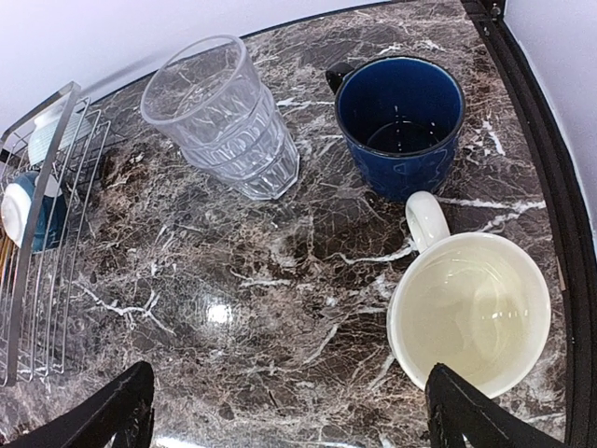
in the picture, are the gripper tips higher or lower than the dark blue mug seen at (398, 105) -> The gripper tips are lower in the picture.
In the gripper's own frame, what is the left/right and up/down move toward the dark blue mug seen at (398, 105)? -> To aim the arm at the dark blue mug seen at (398, 105), jog it 8.8 cm right and 7.2 cm up.
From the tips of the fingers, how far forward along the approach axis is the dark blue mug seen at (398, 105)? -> The axial distance from the jaws to the dark blue mug seen at (398, 105) is 19.8 cm.
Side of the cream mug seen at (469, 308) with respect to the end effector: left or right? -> Compared with the jaws, the cream mug seen at (469, 308) is off to the right.
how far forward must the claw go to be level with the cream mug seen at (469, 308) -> Looking down the gripper's axis, the fingertips are behind the cream mug seen at (469, 308) by 9.9 cm.
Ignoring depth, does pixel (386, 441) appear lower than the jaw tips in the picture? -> Yes.
